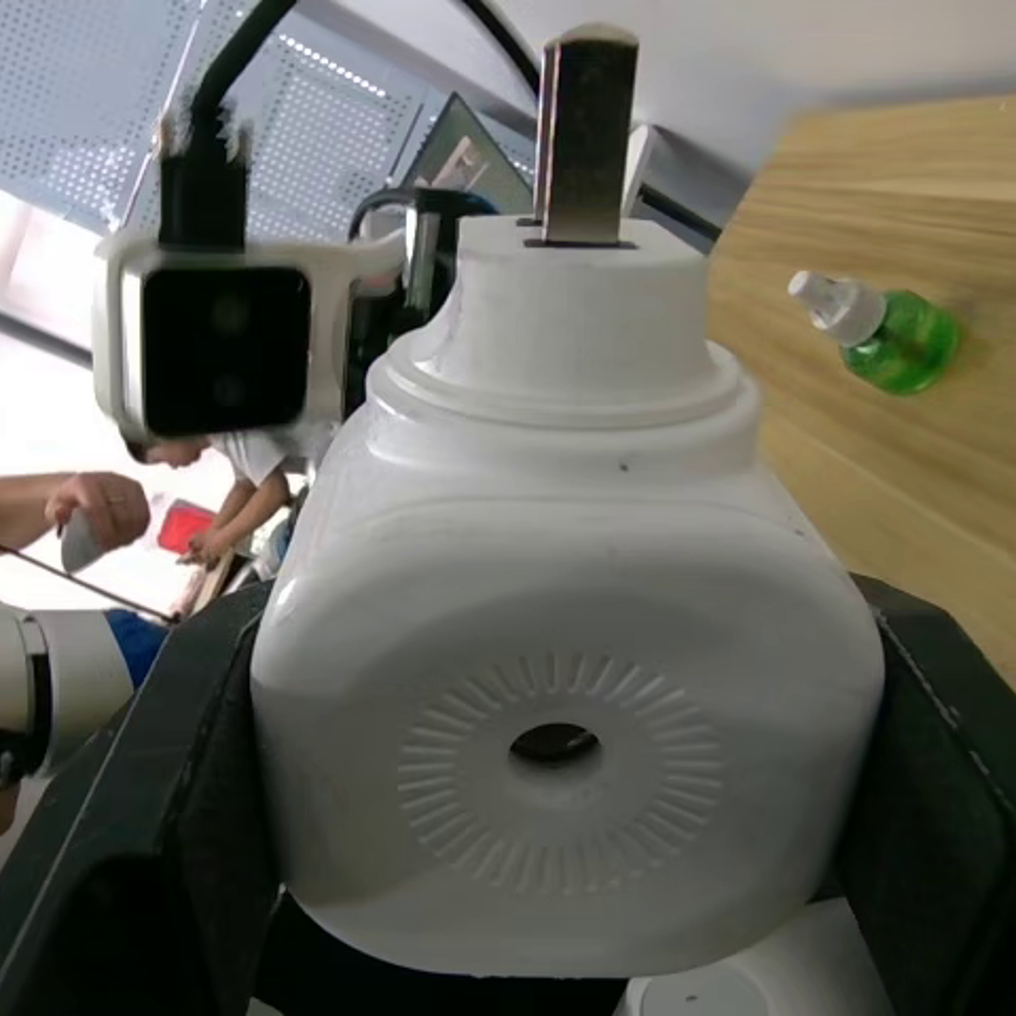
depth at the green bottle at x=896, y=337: 37.0 centimeters
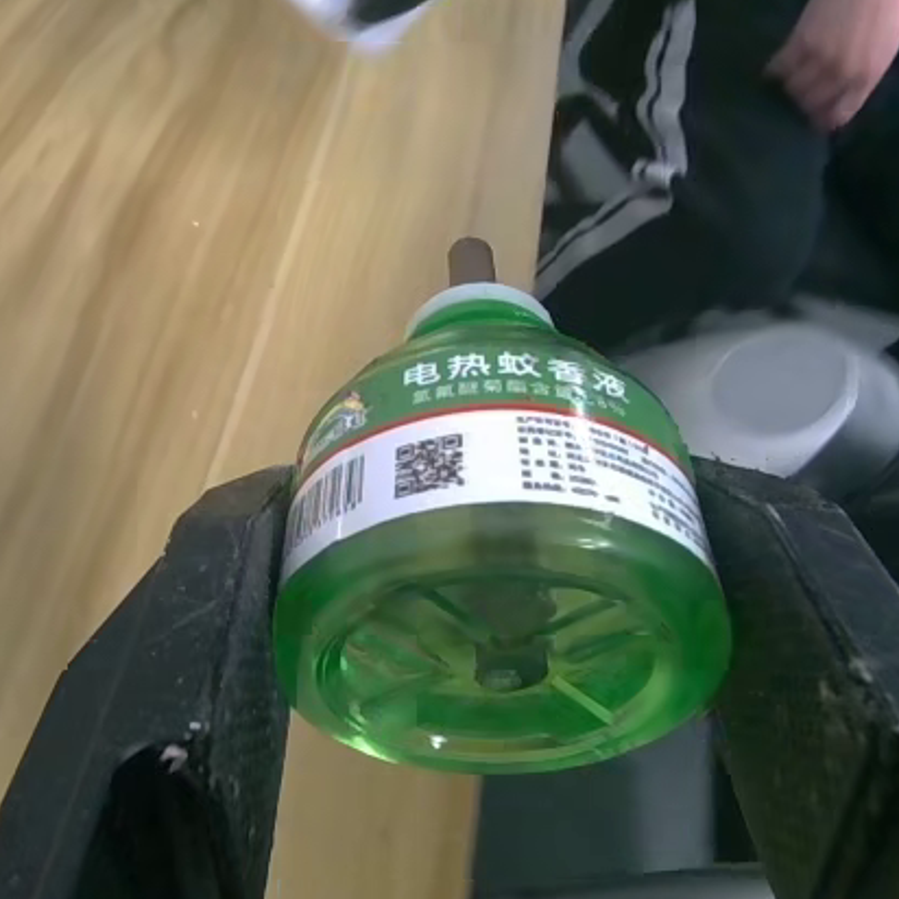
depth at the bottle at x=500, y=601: 7.2 centimeters
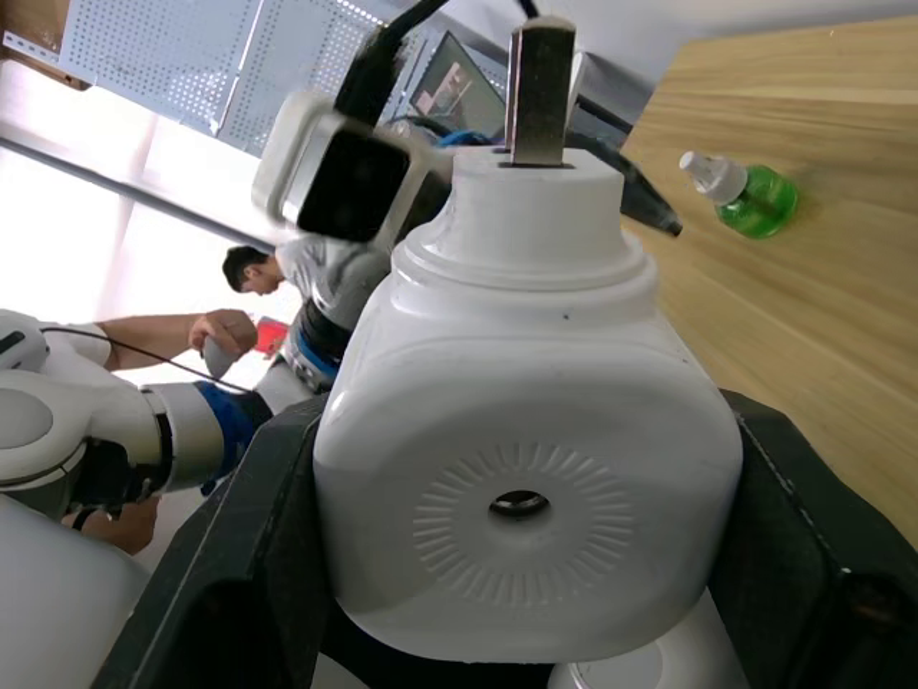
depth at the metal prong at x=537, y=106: 7.4 centimeters
